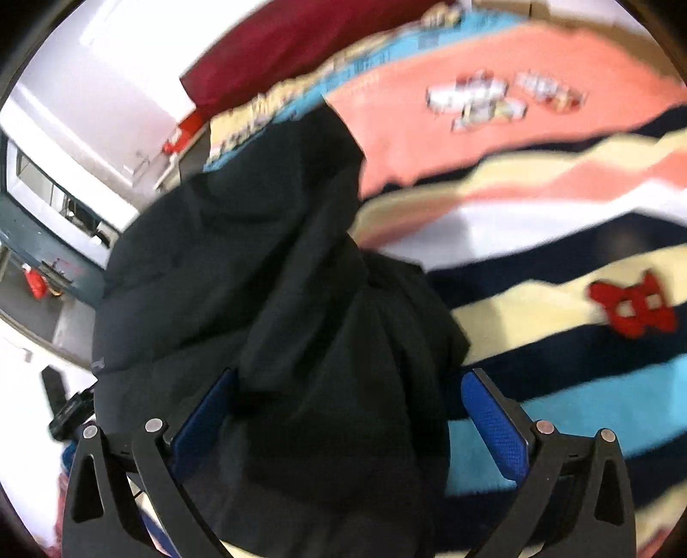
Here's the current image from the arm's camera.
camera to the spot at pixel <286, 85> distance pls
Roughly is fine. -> About 952 mm.
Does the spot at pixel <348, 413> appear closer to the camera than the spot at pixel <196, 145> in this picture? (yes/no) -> Yes.
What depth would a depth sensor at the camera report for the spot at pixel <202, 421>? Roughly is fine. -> About 73 mm.
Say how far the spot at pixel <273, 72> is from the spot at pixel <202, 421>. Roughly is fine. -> About 1466 mm.
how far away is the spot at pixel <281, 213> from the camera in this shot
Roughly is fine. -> About 139 mm.
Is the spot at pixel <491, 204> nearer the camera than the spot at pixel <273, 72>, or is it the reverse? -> The spot at pixel <491, 204>.
